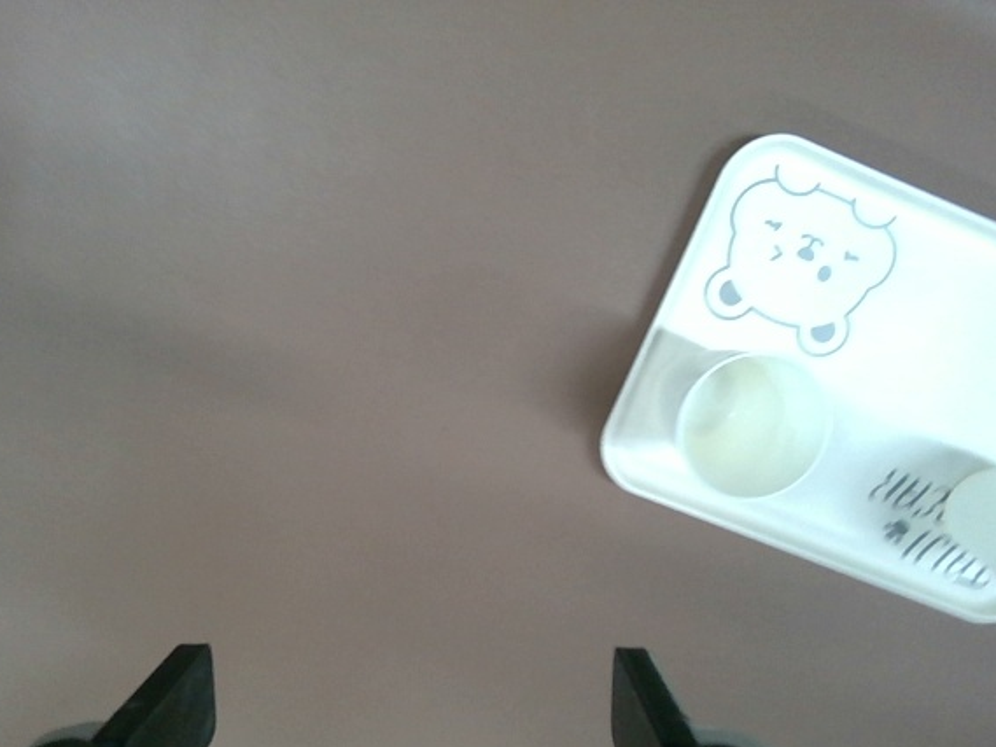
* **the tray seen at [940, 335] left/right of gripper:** right
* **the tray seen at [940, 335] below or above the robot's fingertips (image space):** above
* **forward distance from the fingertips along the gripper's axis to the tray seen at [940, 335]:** 25.0 centimetres
